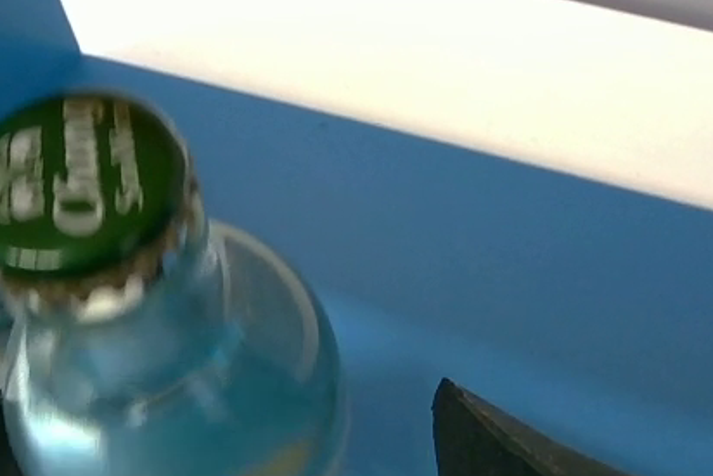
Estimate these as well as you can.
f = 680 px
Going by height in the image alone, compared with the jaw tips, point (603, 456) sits lower.
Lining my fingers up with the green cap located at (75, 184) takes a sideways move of 1.5 cm to the left.
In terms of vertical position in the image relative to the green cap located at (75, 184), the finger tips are further down.
